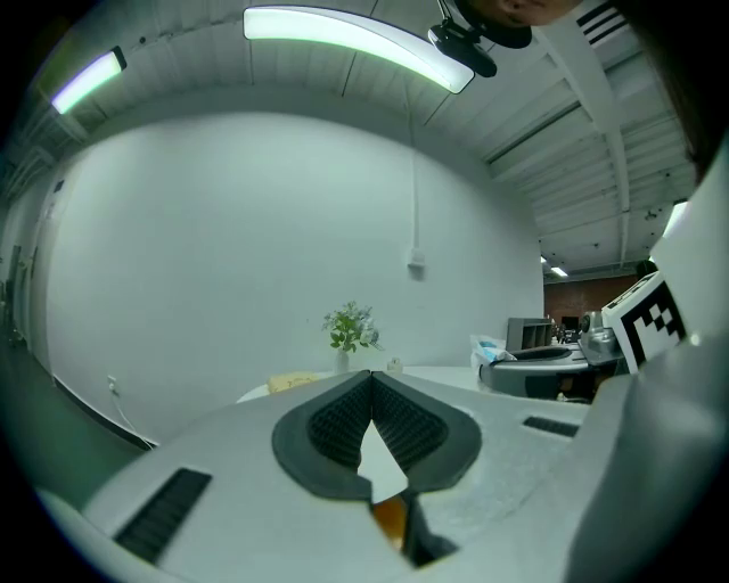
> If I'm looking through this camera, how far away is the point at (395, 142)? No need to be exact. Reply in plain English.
Depth: 38 inches.
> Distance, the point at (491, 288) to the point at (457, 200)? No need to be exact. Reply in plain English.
approx 28 inches
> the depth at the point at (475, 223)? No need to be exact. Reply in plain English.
The point at (475, 223) sits about 45 inches away.
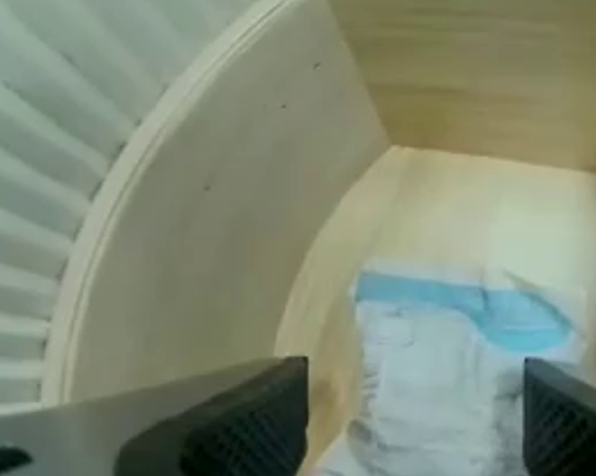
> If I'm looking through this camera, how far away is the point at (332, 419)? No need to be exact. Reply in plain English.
Depth: 6 inches.
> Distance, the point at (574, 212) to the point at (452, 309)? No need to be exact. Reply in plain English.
approx 3 inches
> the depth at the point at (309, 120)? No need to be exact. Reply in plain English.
The point at (309, 120) sits about 5 inches away.
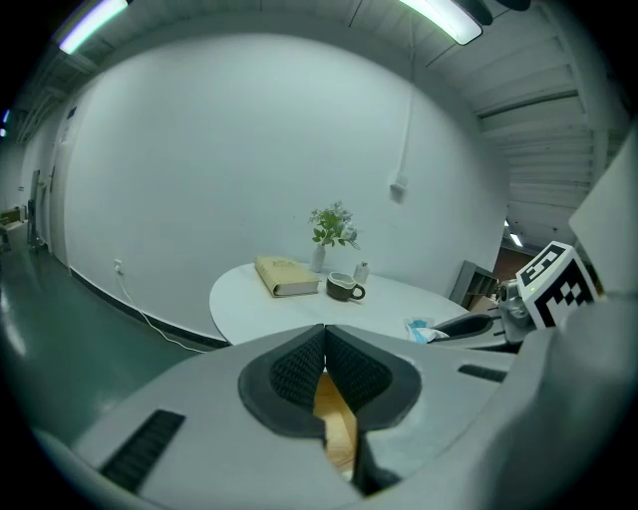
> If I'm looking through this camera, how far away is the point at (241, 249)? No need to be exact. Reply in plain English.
Depth: 28 inches.
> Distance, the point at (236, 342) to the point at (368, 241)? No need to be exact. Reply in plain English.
approx 31 inches
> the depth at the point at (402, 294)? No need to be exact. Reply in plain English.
The point at (402, 294) sits about 27 inches away.
